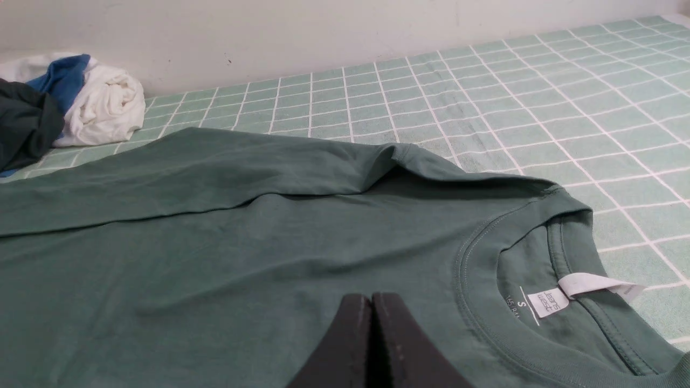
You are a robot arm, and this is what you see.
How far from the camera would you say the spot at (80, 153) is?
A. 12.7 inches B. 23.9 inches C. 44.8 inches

B

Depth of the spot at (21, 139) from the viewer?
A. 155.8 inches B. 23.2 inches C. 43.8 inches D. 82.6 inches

B

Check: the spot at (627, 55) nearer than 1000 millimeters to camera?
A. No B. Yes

B

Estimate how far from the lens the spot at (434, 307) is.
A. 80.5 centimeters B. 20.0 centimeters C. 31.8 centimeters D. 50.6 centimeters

C

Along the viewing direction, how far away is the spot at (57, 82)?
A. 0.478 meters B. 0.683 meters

B

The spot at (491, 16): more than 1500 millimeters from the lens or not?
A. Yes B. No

B

